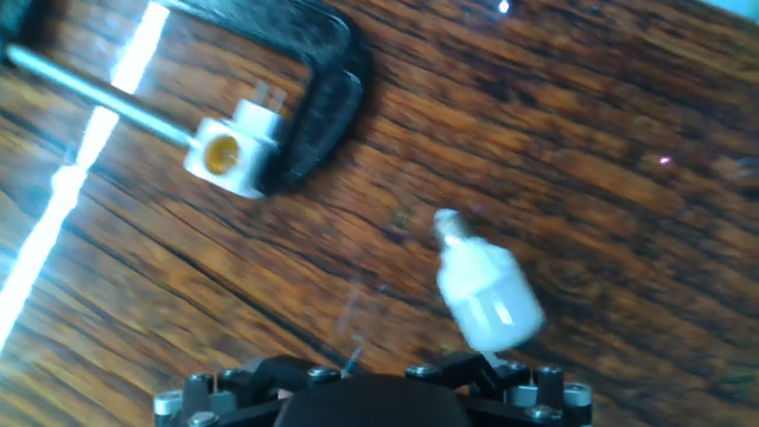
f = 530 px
After a horizontal mirror of the image, is the light bulb found to the left or right of the black C-clamp?
A: right B: left

B: left

After rotating the frame by 180°, which direction from the light bulb, right or left, would you look to find the black C-clamp?
A: left B: right

B: right

In image coordinates where y increases downward, which object has the bigger y value: the black C-clamp or the light bulb?
A: the light bulb B: the black C-clamp

A: the light bulb

